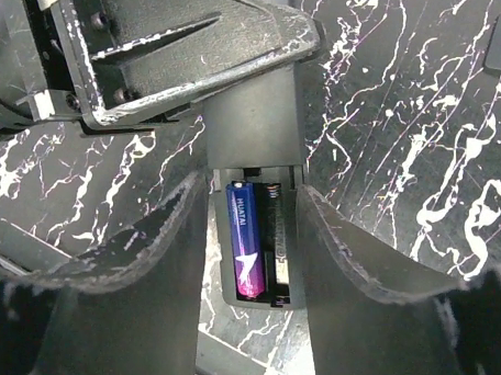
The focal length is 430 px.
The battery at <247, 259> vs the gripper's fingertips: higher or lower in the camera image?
Lower.
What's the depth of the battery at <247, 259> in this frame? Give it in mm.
161 mm.
